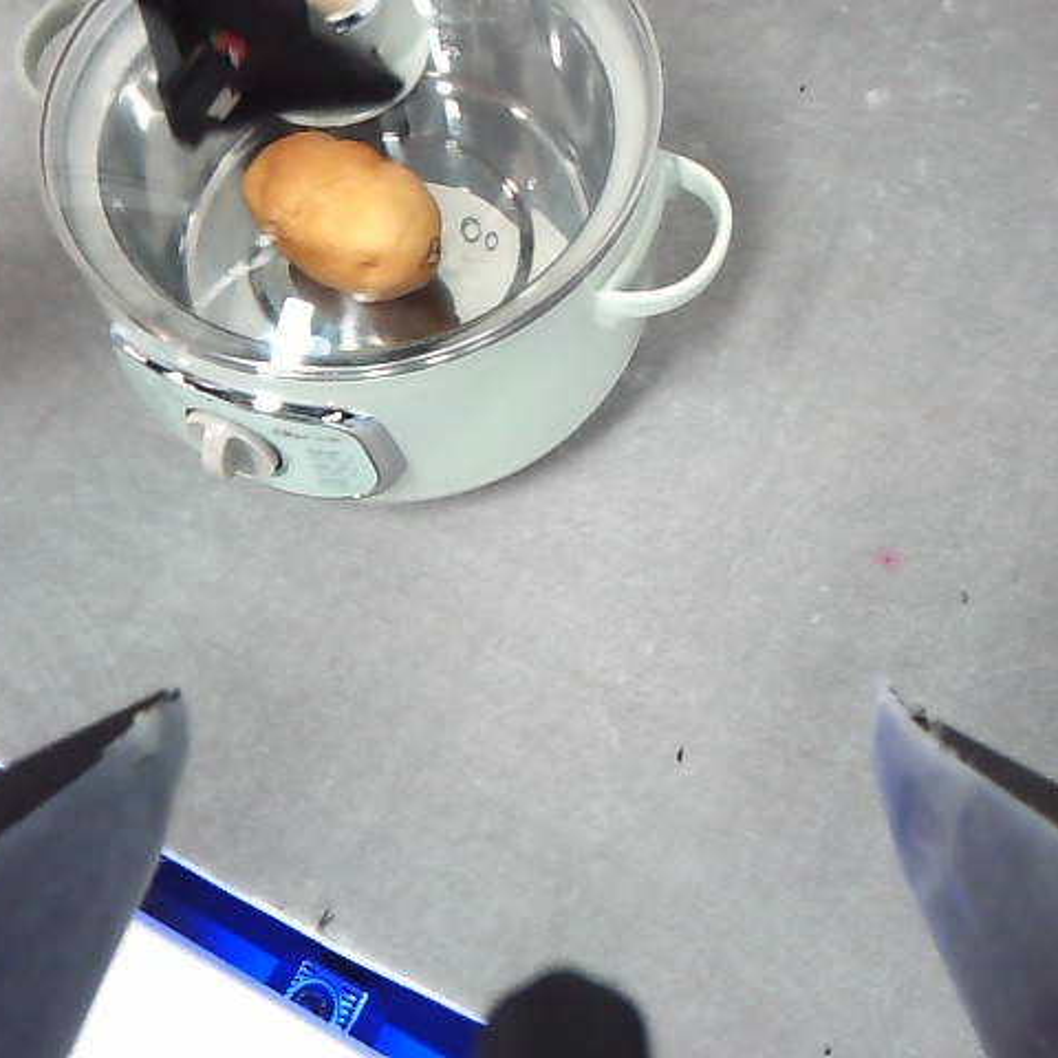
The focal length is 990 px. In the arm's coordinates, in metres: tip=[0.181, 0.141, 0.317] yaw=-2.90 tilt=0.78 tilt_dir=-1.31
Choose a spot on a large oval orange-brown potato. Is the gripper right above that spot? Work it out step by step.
Large oval orange-brown potato: pixel (349, 214)
Going straight down, the gripper lands at: (556, 879)
Error right in the picture ≈ -0.085 m
Error up in the picture ≈ 0.244 m
Picture right, in the arm's axes = (cos(yaw), sin(yaw)) = (cos(-2.90), sin(-2.90)) = (-0.971, -0.239)
Picture up, in the arm's axes = (-sin(yaw), cos(yaw)) = (0.239, -0.971)
Move = error right × picture right + error up × picture up = -0.085 × (-0.971, -0.239) + 0.244 × (0.239, -0.971) = (0.141, -0.217) m
New position = tip + move = (0.181, 0.141) + (0.141, -0.217) = (0.322, -0.076) m
Length of the move = √(0.141² + (-0.217)²) = 0.259 m
Lined up (within 0.02 m)? 0.259 ≥ 0.02, so no
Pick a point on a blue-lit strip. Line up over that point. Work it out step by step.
Blue-lit strip: pixel (192, 904)
Going straight down, the gripper lands at: (556, 879)
Error right in the picture ≈ -0.152 m
Error up in the picture ≈ -0.011 m
Picture right, in the arm's axes = (cos(yaw), sin(yaw)) = (cos(-2.90), sin(-2.90)) = (-0.971, -0.239)
Picture up, in the arm's axes = (-sin(yaw), cos(yaw)) = (0.239, -0.971)
Move = error right × picture right + error up × picture up = -0.152 × (-0.971, -0.239) + (-0.011) × (0.239, -0.971) = (0.145, 0.047) m
New position = tip + move = (0.181, 0.141) + (0.145, 0.047) = (0.326, 0.188) m
Length of the move = √(0.145² + 0.047²) = 0.152 m
Lined up to begin with (within 0.02 m)? 0.152 ≥ 0.02, so no
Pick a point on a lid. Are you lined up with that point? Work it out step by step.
Lid: pixel (525, 126)
Going straight down, the gripper lands at: (556, 879)
Error right in the picture ≈ -0.017 m
Error up in the picture ≈ 0.329 m
Picture right, in the arm's axes = (cos(yaw), sin(yaw)) = (cos(-2.90), sin(-2.90)) = (-0.971, -0.239)
Picture up, in the arm's axes = (-sin(yaw), cos(yaw)) = (0.239, -0.971)
Move = error right × picture right + error up × picture up = -0.017 × (-0.971, -0.239) + 0.329 × (0.239, -0.971) = (0.095, -0.315) m
New position = tip + move = (0.181, 0.141) + (0.095, -0.315) = (0.276, -0.174) m
Length of the move = √(0.095² + (-0.315)²) = 0.329 m
Lined up (within 0.02 m)? 0.329 ≥ 0.02, so no
